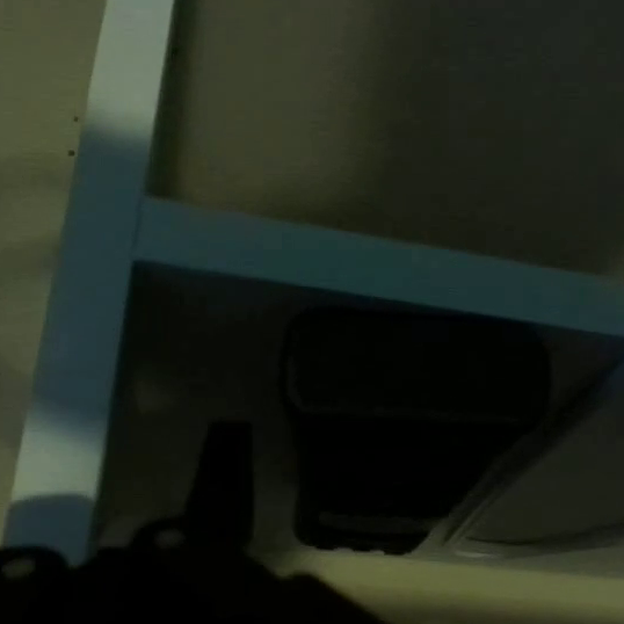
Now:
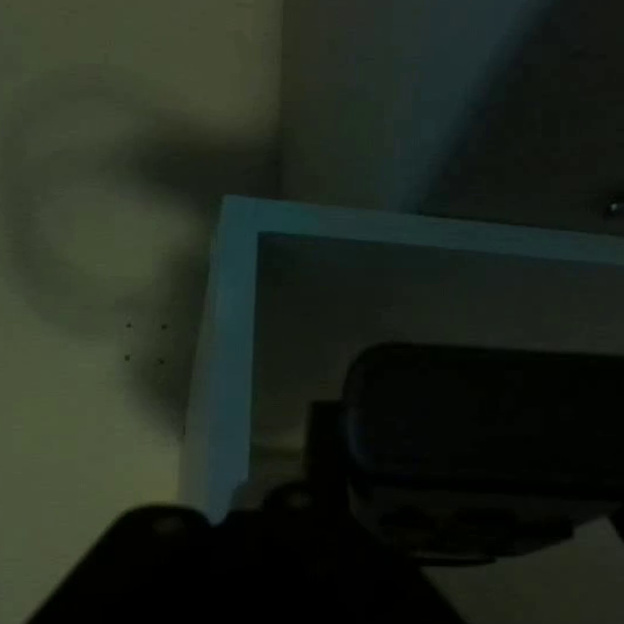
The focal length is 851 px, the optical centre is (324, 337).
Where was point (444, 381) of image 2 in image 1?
moved
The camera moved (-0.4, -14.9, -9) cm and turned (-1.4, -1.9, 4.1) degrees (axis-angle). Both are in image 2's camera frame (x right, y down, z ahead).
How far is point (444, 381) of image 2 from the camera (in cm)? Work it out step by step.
Match in image 1: it moved, so can't triangulate
Depth by eye ≈ 13.2 cm
